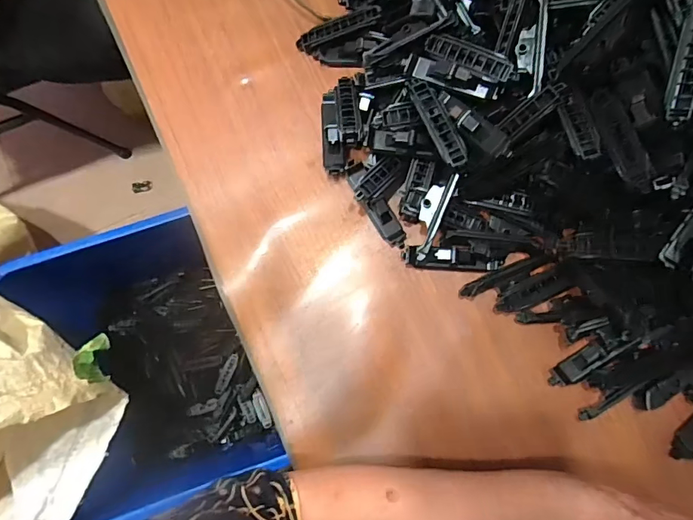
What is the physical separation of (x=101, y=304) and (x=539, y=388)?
34.07 inches

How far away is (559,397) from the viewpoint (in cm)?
33.7

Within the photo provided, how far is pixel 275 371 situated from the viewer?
0.35 meters

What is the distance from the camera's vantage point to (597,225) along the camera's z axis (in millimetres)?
307

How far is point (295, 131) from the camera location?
0.38m

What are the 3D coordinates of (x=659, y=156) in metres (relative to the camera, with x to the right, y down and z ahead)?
(0.209, -0.069, 0.279)

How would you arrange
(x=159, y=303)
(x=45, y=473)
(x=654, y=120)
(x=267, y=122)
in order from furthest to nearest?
(x=159, y=303)
(x=45, y=473)
(x=267, y=122)
(x=654, y=120)

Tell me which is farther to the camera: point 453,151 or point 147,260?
point 147,260

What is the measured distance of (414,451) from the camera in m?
0.34

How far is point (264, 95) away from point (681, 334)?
390 mm

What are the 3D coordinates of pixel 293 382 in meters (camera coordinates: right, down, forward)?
(-0.042, 0.097, 0.351)

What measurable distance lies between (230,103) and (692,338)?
1.374 ft

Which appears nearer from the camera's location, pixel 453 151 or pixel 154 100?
pixel 453 151

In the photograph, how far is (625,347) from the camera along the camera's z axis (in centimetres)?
32.2

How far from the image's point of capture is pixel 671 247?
0.917 ft

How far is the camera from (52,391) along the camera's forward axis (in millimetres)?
560

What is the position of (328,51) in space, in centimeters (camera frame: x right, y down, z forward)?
(-1.6, -18.7, 38.5)

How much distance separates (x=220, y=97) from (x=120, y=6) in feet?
0.46

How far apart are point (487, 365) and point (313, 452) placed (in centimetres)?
15.1

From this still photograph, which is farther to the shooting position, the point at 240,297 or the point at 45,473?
the point at 45,473

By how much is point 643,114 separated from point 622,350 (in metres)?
0.17

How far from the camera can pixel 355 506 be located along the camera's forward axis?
0.910 ft

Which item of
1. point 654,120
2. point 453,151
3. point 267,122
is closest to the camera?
point 654,120
